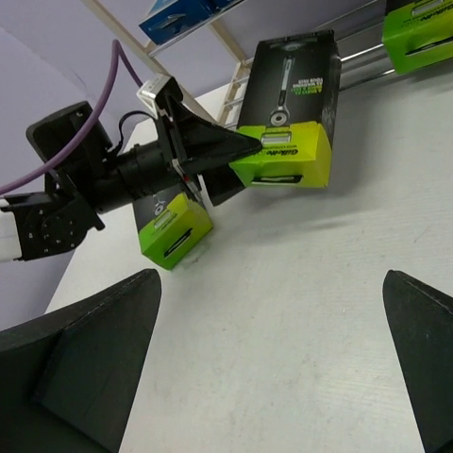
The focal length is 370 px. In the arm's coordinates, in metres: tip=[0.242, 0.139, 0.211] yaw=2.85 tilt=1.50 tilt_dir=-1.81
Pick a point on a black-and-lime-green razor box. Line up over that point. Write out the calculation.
Black-and-lime-green razor box: pixel (172, 221)
Spot straight below the gripper: (426, 378)
Offset right in the image ~ -0.282 m
Offset up in the image ~ 0.238 m
Image right, in the arm's axes = (cos(yaw), sin(yaw)) = (cos(2.85), sin(2.85)) = (-0.958, 0.287)
Image up, in the arm's axes = (-sin(yaw), cos(yaw)) = (-0.287, -0.958)
Move = offset right * image right + offset up * image up = -0.282 * (-0.958, 0.287) + 0.238 * (-0.287, -0.958) = (0.202, -0.309) m
Target = tip + move = (0.242, 0.139) + (0.202, -0.309) = (0.444, -0.170) m
Length of the move = sqrt(0.202**2 + (-0.309)**2) = 0.369 m
Already lined up (within 0.02 m)? 0.369 >= 0.02, so no
